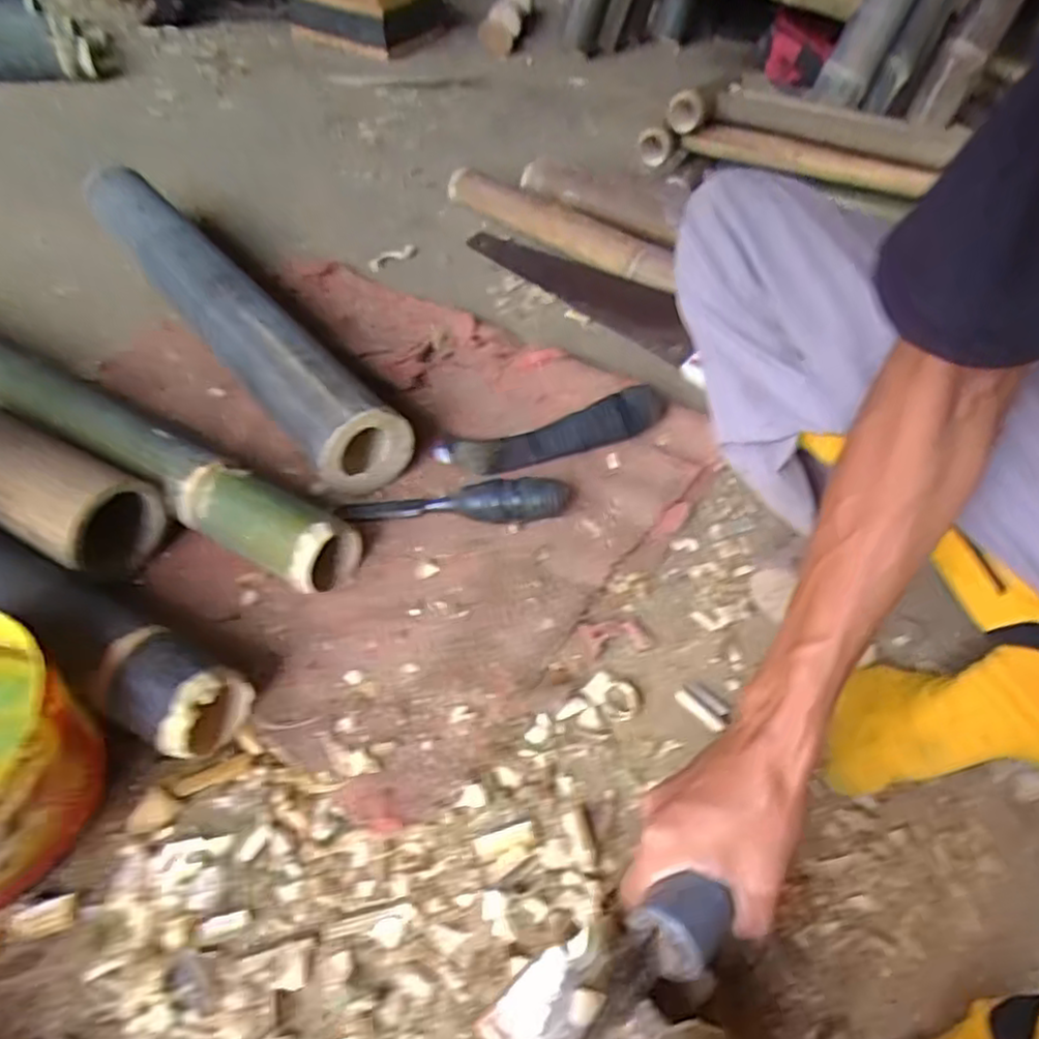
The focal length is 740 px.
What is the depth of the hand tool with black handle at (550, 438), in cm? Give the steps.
Endpoints: (439, 462), (664, 397)
Physical size ≈ 22.1 cm
Size in pixels = sqrt((664 - 439)^2 + (462 - 397)^2) = 234 px
Distance = focal length * physical size / size in pixels = 740 * 22.1 / 234 = 69.9 cm
